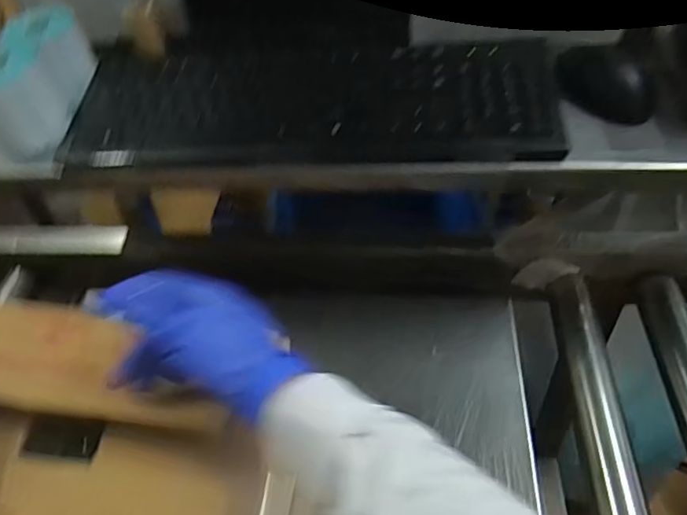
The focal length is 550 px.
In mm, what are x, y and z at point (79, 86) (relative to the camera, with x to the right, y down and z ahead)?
(-262, -170, 550)

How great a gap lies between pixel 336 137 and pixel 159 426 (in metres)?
0.27

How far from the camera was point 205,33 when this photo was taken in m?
0.54

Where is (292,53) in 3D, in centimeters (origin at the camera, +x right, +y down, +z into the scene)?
(-4.9, -19.6, 53.0)

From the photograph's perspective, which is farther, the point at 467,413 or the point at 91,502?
the point at 467,413

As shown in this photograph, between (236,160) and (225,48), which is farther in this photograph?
(225,48)

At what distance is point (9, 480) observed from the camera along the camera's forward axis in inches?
15.31

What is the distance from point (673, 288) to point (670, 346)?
0.267 feet

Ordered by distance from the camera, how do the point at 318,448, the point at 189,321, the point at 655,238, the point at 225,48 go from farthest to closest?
the point at 655,238 > the point at 225,48 > the point at 189,321 > the point at 318,448

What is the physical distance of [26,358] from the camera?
0.45 m

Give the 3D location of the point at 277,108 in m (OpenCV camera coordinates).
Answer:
(-0.060, -0.135, 0.499)

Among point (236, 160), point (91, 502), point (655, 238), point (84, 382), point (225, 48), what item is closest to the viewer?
point (91, 502)

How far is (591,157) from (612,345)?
675 millimetres

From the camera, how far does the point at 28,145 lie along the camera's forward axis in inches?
20.63

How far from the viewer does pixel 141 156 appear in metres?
0.48

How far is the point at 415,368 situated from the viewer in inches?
22.70

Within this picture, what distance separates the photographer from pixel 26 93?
0.51m

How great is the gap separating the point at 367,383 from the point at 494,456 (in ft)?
0.46

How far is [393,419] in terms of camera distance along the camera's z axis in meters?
0.31

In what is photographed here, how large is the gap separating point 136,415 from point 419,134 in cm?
31.9

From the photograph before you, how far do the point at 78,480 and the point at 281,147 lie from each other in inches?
11.90

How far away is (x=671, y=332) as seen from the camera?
592 mm

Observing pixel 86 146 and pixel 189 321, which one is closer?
pixel 189 321
